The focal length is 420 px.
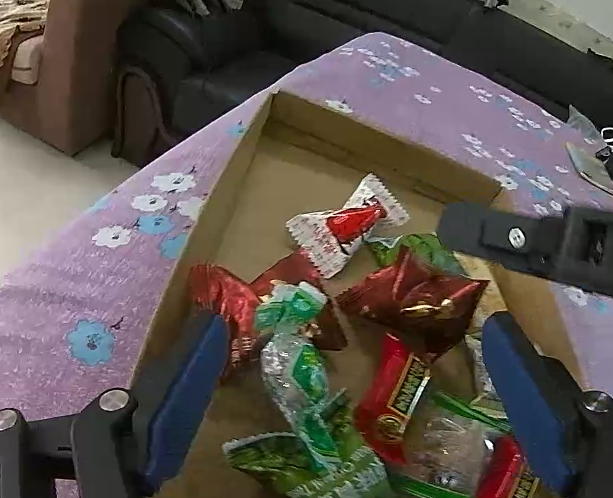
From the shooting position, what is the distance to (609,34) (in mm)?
1242

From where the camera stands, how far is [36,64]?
1066 mm

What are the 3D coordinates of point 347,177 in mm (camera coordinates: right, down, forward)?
(30, -53, 302)

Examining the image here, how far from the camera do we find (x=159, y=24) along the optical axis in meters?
1.07

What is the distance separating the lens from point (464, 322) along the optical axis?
0.606 ft

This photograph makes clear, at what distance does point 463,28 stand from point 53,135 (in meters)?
1.53

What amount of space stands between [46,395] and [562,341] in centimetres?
25.9

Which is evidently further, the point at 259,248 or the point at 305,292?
the point at 259,248

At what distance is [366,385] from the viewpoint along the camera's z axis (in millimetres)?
187

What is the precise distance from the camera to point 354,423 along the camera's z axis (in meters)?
0.15

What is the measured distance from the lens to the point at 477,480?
0.14 metres

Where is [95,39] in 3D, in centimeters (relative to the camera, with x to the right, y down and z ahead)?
(-66.0, -60.4, 102.4)

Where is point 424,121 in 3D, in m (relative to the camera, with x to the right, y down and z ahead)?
(0.131, -0.143, 0.437)

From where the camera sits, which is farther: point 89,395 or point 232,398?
point 232,398

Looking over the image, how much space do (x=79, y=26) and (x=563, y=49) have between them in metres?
1.72

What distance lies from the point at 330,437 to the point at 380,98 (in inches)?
15.52

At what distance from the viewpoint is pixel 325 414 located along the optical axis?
0.14 meters

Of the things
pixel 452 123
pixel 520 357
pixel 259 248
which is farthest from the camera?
pixel 452 123

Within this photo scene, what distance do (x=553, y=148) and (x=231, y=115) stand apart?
1.616 ft

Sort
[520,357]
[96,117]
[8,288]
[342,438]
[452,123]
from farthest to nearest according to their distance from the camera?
[96,117]
[452,123]
[8,288]
[342,438]
[520,357]

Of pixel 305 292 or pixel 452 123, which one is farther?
pixel 452 123

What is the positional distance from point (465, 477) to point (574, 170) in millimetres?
529

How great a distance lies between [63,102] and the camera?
1.13m
